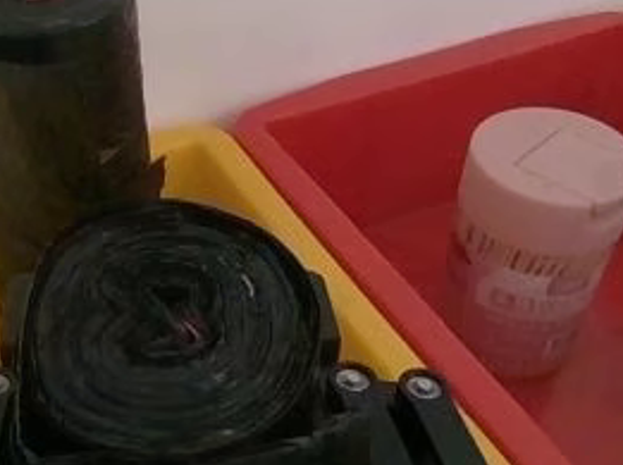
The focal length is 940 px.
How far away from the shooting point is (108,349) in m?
0.147

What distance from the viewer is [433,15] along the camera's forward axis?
0.365 meters

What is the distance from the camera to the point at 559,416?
34.0 cm

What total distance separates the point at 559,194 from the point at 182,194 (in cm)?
12.3

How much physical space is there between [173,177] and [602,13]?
20.1cm

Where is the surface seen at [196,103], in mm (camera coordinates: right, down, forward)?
(-41, -46, 333)

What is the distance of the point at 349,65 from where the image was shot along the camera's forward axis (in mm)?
360

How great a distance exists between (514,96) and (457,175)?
0.038 m

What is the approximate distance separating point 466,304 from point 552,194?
5.4cm

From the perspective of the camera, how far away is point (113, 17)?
0.196 meters

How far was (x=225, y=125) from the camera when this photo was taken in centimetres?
34.7

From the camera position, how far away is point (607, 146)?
314 mm

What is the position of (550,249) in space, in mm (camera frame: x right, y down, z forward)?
(71, 5, 305)

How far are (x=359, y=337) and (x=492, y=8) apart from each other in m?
0.179

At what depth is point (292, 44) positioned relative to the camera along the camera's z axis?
0.337 metres

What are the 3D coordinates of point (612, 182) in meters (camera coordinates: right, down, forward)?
(0.088, -0.015, 0.302)

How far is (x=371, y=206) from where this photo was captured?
1.269 feet
